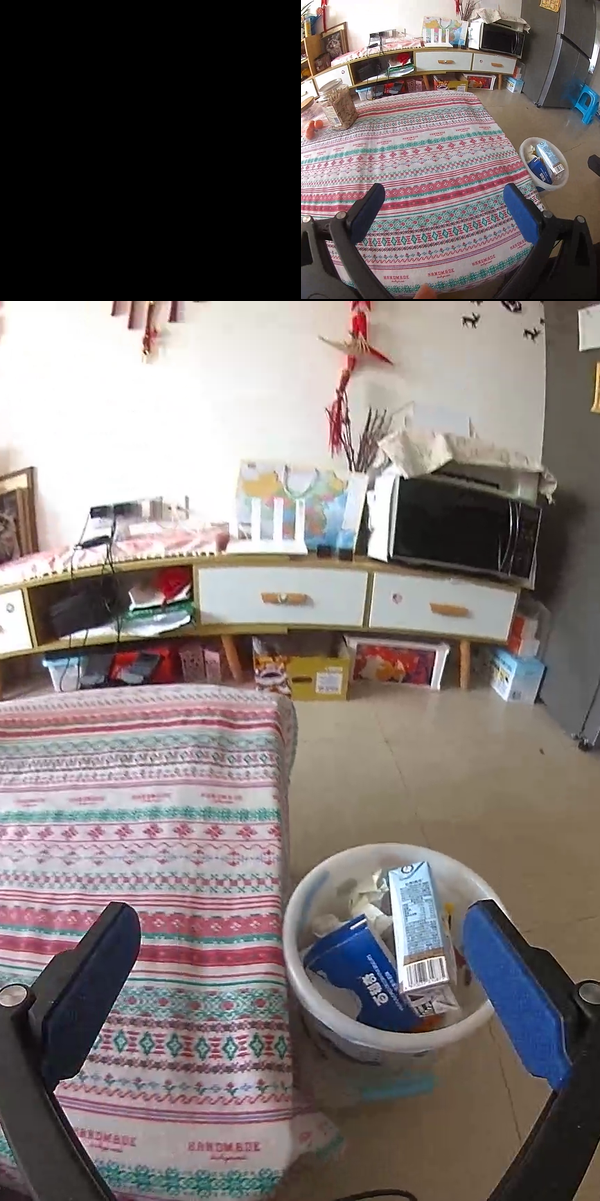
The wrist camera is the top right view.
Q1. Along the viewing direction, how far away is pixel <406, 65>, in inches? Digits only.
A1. 37.3

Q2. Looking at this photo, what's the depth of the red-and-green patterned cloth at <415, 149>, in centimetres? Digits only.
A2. 33.0

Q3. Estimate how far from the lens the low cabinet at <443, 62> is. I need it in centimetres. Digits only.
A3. 98.9

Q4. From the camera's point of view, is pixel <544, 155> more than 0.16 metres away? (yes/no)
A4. yes

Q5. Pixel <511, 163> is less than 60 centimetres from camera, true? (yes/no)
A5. yes

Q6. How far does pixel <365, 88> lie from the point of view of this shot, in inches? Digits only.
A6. 37.9

